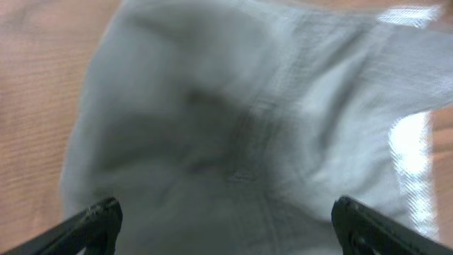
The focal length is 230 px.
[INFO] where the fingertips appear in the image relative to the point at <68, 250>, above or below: above
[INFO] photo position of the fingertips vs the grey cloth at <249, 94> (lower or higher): lower
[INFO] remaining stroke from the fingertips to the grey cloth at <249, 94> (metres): 0.14
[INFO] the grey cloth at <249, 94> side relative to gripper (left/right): right
